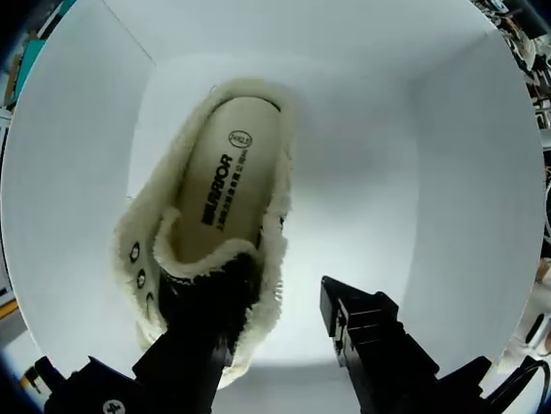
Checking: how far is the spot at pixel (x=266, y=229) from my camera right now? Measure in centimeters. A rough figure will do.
9 centimeters
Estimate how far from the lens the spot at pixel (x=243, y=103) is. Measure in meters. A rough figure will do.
0.13 meters
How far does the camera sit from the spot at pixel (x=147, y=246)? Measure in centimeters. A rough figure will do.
9 centimeters
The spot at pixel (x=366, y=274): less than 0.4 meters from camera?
yes
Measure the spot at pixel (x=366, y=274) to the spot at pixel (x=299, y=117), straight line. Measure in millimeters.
158 millimeters
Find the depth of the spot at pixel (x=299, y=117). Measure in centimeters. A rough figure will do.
17 centimeters
